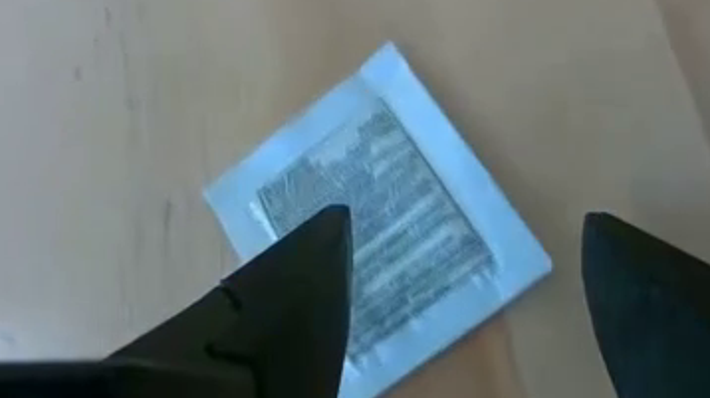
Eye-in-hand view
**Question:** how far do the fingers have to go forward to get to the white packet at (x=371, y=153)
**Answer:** About 0.027 m.

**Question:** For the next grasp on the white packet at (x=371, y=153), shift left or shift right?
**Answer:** Left.

